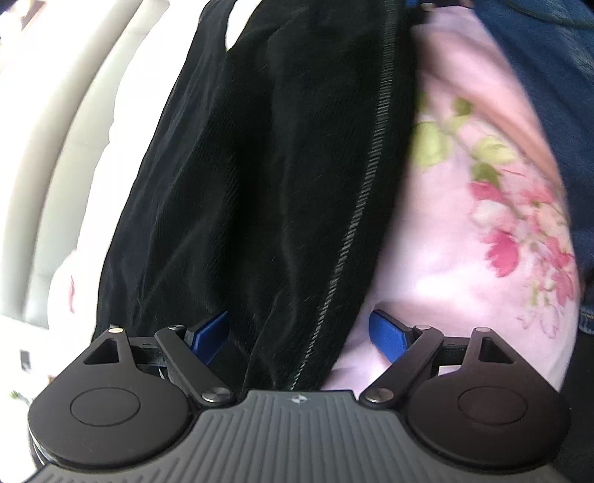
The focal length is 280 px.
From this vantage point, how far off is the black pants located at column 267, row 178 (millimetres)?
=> 228 mm
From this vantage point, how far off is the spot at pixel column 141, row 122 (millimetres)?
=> 543 mm
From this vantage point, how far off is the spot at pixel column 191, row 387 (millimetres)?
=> 63 mm
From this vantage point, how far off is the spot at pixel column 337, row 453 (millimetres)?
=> 43 mm
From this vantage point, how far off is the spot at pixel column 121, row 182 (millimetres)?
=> 491 mm
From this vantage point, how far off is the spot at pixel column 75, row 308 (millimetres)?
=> 652 mm
